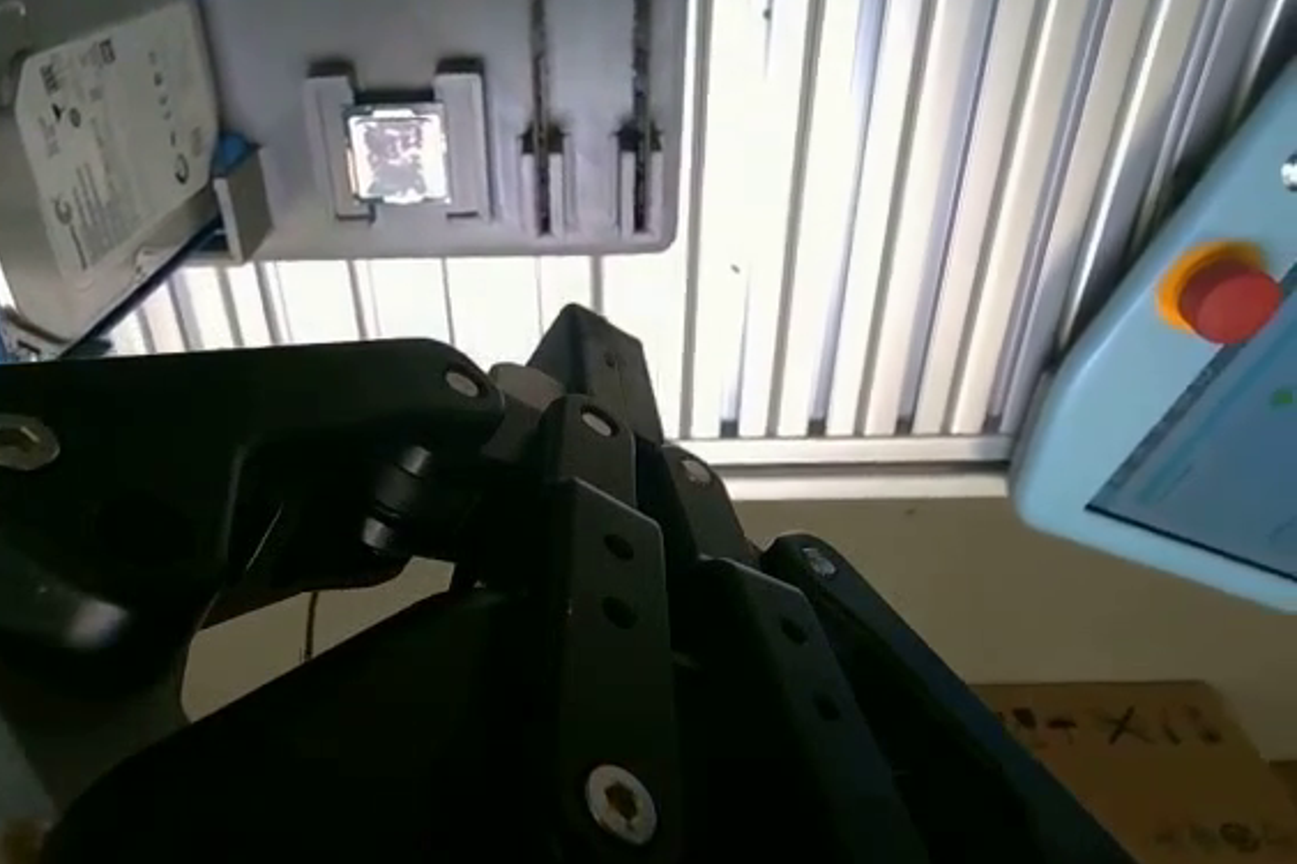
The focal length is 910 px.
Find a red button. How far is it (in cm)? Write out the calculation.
Location: (1229, 298)
Edges: (1199, 271), (1259, 331)
Size in pixels = √((1259 - 1199)² + (331 - 271)²) = 85 px
Real size ≈ 3.1 cm
Depth = focal length × real size / size in pixels = 910 × 3.1 / 85 = 33.2 cm
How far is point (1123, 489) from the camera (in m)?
0.390
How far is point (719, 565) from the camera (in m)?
0.100
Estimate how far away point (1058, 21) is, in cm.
32.3
